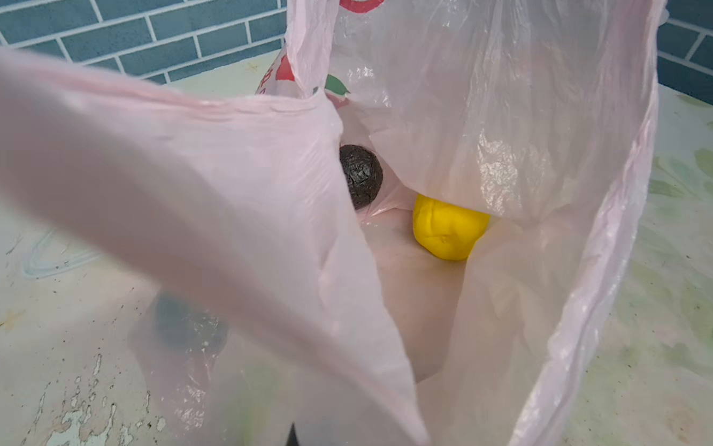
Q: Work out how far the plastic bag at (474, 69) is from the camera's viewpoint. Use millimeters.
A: Roughly 238 millimeters from the viewpoint.
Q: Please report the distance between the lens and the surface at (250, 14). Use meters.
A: It's roughly 0.597 meters from the lens.
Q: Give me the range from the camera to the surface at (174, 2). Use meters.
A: It's 0.521 meters away.
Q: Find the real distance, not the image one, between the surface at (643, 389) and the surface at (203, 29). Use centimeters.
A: I get 67.7 centimeters.
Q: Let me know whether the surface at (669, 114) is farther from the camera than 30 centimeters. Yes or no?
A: Yes.
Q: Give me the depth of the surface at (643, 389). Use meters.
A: Roughly 0.287 meters.
